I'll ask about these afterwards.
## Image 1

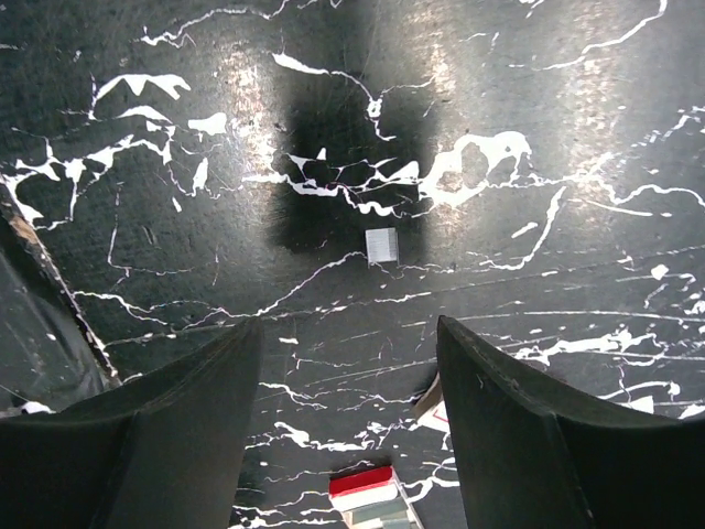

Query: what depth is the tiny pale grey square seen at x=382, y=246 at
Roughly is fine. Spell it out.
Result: eighteen centimetres
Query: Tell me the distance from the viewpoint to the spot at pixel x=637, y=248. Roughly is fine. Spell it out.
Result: eighteen centimetres
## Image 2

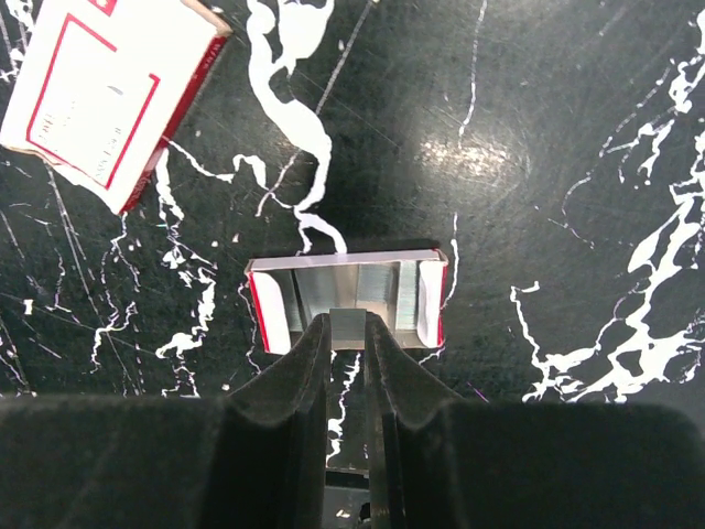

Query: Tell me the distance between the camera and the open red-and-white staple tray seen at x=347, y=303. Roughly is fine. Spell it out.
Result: sixteen centimetres
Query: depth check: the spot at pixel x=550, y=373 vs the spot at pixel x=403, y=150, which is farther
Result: the spot at pixel x=550, y=373
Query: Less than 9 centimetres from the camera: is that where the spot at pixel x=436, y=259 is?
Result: no
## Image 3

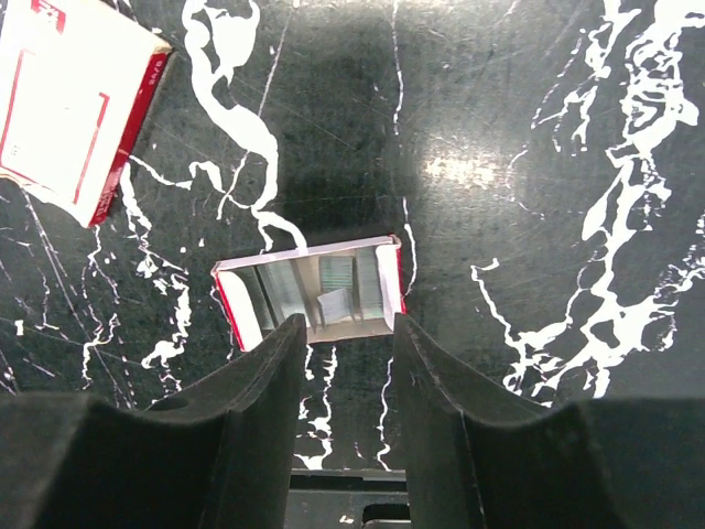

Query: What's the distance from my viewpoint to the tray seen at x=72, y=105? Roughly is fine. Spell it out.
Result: thirteen centimetres
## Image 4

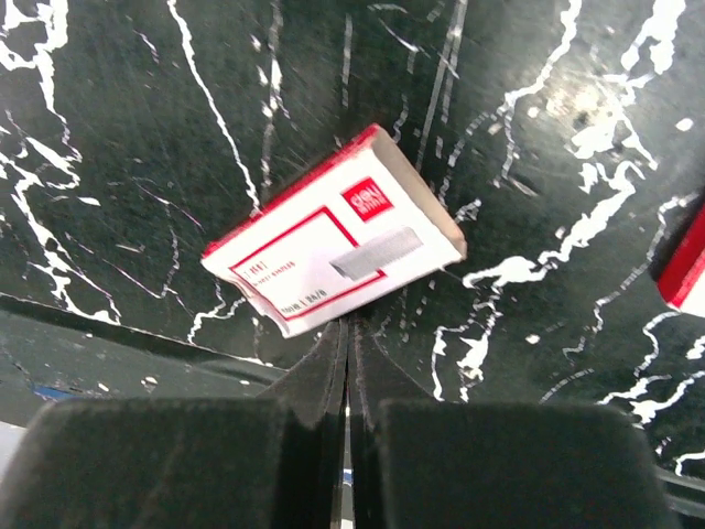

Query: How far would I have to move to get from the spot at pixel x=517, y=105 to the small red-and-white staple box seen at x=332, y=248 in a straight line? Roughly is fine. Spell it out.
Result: six centimetres
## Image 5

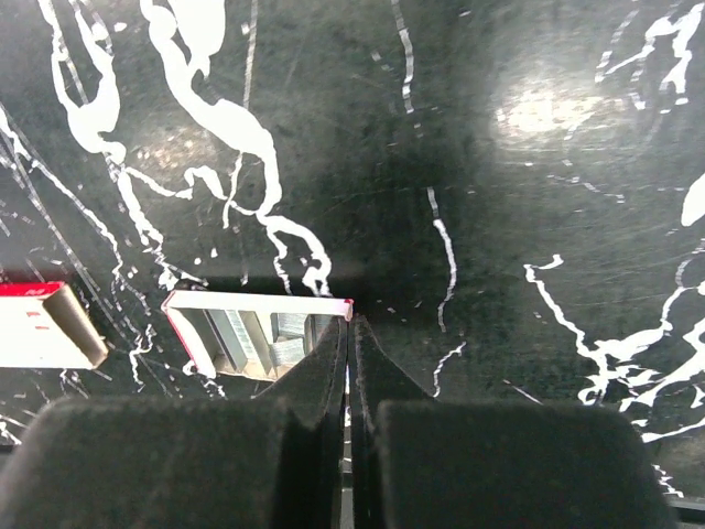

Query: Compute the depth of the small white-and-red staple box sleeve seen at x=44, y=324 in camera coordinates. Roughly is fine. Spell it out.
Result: seventeen centimetres
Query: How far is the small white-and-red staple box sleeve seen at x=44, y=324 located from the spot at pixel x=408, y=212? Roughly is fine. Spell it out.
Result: fifteen centimetres
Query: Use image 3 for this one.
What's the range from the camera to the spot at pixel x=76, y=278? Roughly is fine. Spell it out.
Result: seventeen centimetres
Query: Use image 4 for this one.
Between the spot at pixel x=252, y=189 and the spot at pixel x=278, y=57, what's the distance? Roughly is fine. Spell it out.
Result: four centimetres
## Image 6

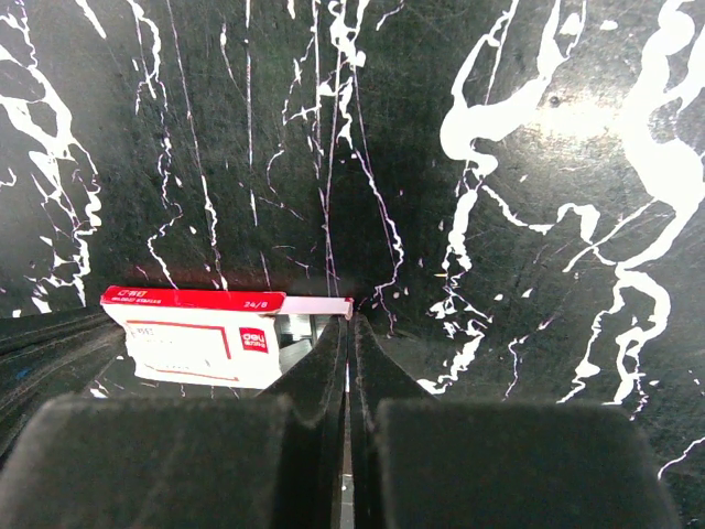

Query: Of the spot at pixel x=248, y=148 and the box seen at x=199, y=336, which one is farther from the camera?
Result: the box seen at x=199, y=336
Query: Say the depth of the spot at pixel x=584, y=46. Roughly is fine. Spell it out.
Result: nine centimetres
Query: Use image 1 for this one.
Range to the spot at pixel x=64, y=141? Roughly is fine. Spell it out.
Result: sixteen centimetres
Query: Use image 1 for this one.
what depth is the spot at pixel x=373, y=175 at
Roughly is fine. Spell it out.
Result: seventeen centimetres
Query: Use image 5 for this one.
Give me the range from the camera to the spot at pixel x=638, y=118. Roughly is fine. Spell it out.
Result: ten centimetres
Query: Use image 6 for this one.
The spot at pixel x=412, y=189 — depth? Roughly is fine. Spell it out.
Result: twelve centimetres
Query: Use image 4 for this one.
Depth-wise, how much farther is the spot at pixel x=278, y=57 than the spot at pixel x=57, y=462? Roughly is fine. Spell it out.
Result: seven centimetres
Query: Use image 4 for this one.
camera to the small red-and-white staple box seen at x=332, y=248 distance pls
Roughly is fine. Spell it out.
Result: twelve centimetres
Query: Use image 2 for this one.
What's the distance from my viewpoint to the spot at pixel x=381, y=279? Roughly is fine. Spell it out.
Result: sixteen centimetres
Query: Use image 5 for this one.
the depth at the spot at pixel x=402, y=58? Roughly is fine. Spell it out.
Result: eleven centimetres
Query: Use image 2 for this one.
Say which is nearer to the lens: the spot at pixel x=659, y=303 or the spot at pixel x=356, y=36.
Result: the spot at pixel x=356, y=36
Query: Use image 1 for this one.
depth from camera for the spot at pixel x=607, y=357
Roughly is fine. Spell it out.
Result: twenty-one centimetres
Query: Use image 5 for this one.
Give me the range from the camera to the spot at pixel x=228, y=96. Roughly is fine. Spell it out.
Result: twelve centimetres
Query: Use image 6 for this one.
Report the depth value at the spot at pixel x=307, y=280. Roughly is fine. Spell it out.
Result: fourteen centimetres
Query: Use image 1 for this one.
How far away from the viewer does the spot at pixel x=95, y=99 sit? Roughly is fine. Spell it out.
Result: fifteen centimetres
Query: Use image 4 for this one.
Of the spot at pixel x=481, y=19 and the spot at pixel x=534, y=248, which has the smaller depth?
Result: the spot at pixel x=481, y=19
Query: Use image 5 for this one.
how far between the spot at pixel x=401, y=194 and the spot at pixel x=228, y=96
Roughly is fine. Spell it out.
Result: six centimetres
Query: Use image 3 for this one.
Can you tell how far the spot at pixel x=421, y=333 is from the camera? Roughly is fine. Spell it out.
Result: thirteen centimetres
